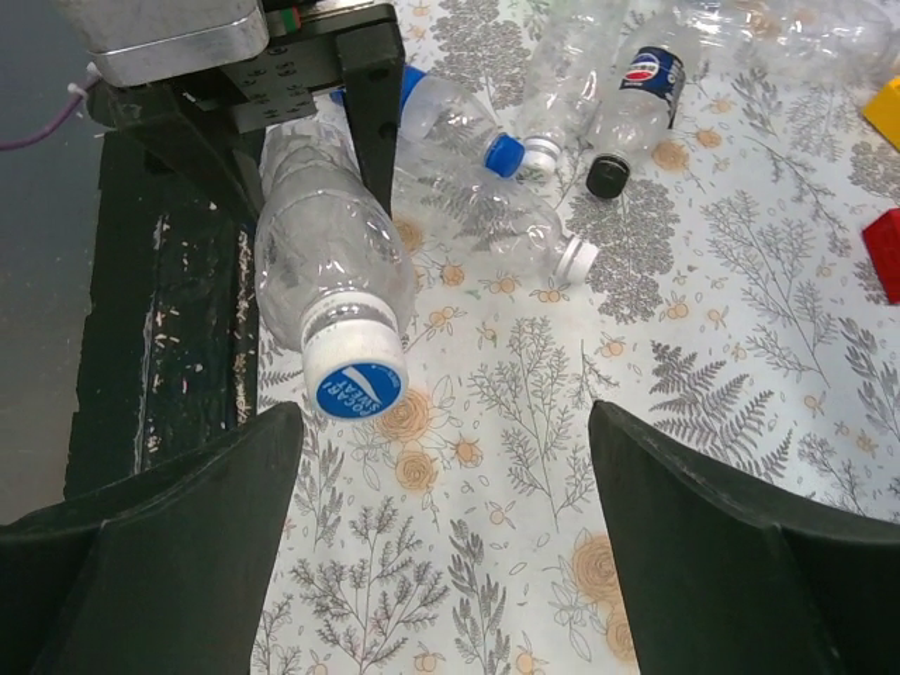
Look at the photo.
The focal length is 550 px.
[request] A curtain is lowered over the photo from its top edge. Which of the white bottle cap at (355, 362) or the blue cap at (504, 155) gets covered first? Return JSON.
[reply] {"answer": "the blue cap"}
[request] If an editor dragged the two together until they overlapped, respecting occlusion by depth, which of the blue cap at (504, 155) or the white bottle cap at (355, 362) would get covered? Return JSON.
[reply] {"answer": "the blue cap"}
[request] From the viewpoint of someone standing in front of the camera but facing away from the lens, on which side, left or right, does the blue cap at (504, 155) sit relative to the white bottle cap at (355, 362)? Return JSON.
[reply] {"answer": "right"}
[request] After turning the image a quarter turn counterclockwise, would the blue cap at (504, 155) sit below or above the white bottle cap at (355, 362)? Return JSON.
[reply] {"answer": "above"}
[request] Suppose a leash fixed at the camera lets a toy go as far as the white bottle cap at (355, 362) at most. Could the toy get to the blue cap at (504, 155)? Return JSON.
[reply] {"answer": "no"}
